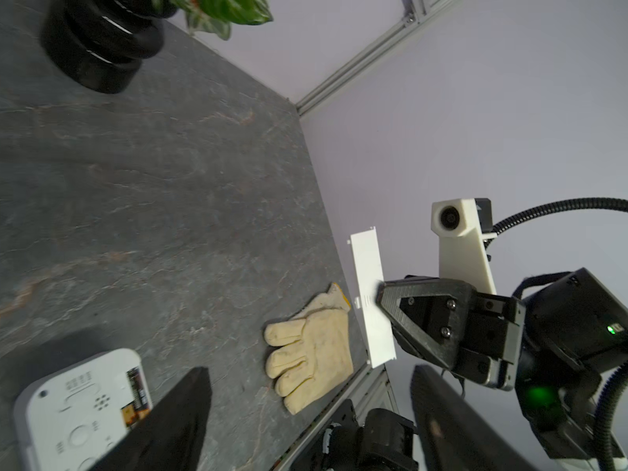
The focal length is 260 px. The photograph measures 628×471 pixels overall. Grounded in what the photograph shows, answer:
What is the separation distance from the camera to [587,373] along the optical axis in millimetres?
214

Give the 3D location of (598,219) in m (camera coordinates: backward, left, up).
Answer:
(-0.538, -0.558, 0.030)

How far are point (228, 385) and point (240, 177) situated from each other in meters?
0.323

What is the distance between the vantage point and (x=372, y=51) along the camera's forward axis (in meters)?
0.720

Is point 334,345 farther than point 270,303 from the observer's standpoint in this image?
Yes

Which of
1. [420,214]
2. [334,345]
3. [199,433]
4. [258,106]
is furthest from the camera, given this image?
[420,214]

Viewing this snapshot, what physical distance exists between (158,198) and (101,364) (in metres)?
0.201

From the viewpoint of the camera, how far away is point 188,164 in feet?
1.328

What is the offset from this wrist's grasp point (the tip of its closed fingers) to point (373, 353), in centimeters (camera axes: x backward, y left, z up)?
(-8.9, -4.4, -2.7)

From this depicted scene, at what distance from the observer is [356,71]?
29.47 inches

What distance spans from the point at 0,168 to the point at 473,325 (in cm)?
42.1

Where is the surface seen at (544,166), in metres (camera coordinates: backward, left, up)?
(-0.569, -0.480, 0.136)

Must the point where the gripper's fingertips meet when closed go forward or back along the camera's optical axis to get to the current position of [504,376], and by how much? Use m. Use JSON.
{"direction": "forward", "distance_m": 0.077}

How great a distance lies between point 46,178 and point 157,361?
0.211 meters

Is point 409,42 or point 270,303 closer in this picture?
point 270,303

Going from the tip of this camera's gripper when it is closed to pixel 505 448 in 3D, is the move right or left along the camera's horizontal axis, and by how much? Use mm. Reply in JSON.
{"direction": "right", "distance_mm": 46}

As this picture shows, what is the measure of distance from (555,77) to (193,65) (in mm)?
729

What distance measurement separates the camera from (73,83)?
0.303m

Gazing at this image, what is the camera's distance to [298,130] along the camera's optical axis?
2.491 feet

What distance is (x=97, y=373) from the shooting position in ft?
0.690

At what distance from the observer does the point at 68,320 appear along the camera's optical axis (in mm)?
239

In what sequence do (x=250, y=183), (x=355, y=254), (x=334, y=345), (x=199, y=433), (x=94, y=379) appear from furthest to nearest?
(x=334, y=345) → (x=250, y=183) → (x=94, y=379) → (x=355, y=254) → (x=199, y=433)

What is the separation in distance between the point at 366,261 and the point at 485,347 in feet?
0.316

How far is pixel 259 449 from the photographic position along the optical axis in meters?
0.357

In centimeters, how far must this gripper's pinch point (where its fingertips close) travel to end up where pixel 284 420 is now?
37.9

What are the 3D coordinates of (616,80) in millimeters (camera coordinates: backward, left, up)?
(-521, -577, 277)

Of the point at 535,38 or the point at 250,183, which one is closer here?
the point at 250,183
